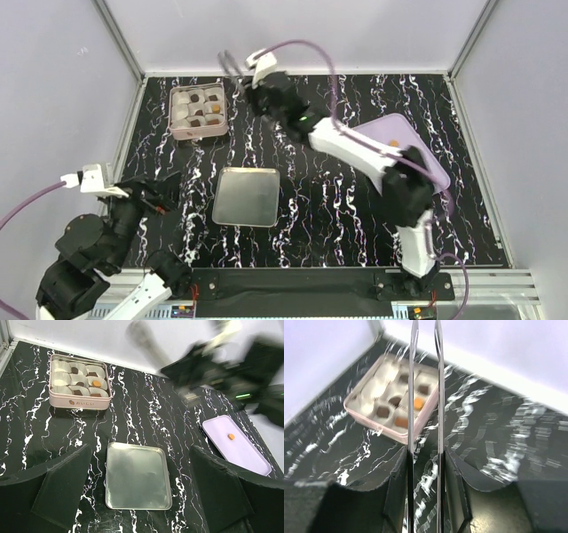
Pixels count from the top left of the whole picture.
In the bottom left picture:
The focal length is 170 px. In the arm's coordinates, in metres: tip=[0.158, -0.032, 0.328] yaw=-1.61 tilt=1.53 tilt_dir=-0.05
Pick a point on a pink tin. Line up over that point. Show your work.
Pink tin: at (77, 403)
Going straight down, the gripper lands at: (89, 518)
Error right in the image ≈ -0.098 m
Error up in the image ≈ 0.305 m
Image right, in the arm's axes = (cos(yaw), sin(yaw)) = (cos(-1.61), sin(-1.61)) = (-0.039, -0.999)
Image up, in the arm's axes = (-sin(yaw), cos(yaw)) = (0.999, -0.039)
Move = error right × image right + error up × image up = -0.098 × (-0.039, -0.999) + 0.305 × (0.999, -0.039) = (0.309, 0.086) m
Target = tip + move = (0.158, -0.032) + (0.309, 0.086) = (0.467, 0.054) m
Distance to move = √(0.309² + 0.086²) = 0.321 m
Lined up before the move (within 0.02 m)? 0.321 ≥ 0.02, so no
